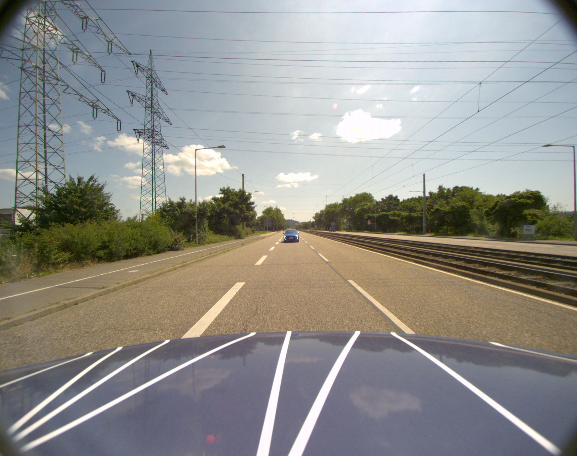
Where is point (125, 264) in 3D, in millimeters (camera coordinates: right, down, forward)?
(-7696, 1584, 9505)

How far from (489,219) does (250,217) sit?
121ft

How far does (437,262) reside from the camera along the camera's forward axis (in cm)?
954

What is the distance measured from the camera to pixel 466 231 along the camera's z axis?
3011 cm

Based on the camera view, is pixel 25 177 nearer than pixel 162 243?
No

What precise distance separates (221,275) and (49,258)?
5.62 meters

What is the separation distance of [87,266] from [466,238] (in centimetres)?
3550

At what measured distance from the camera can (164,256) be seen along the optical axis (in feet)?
39.0

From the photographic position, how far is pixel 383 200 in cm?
6874

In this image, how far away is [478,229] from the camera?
1186 inches

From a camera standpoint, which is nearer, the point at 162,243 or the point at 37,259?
the point at 37,259

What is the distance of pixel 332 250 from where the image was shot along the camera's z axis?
14594 millimetres

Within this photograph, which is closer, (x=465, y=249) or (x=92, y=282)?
(x=92, y=282)

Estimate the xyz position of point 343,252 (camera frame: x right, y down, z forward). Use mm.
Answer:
(3516, 1443, 13309)

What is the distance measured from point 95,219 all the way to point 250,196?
58.3ft

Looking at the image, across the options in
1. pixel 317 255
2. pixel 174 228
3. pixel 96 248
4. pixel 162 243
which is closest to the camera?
pixel 96 248

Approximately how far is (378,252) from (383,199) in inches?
2433

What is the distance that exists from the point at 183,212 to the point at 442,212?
36.2 m

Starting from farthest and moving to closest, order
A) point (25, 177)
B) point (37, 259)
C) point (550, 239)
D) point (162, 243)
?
point (25, 177)
point (550, 239)
point (162, 243)
point (37, 259)

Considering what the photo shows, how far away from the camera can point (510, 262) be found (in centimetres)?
917

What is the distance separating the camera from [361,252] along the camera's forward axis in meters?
13.0

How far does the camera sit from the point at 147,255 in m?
11.3

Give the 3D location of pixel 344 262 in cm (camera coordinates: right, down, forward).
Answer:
(255, 150, 938)
